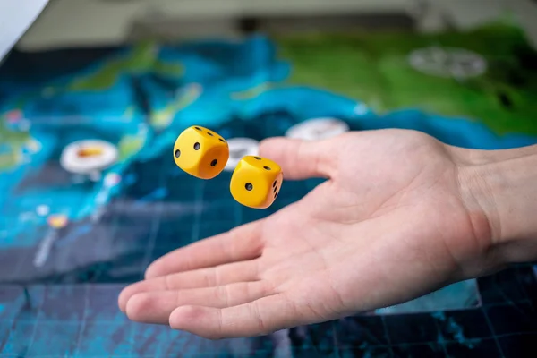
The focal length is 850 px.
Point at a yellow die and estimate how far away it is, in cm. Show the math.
Location: (256, 182)
Opposite edges: (237, 200), (275, 163)
Apparent span = √((275 - 237)² + (200 - 163)²) = 53 px
Real span ≈ 1.8 cm
Depth = focal length × real span / apparent span = 850 × 1.8 / 53 = 28.9 cm
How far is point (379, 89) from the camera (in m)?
0.415
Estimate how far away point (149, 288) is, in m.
0.292
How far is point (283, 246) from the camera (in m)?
0.301
